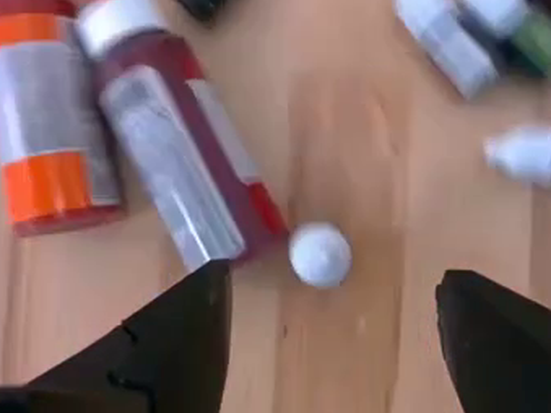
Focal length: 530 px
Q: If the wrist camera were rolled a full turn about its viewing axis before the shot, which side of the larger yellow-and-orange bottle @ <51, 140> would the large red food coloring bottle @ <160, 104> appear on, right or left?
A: right
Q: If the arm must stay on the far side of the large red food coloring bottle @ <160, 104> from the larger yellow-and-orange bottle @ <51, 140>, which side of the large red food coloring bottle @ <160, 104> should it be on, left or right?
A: right
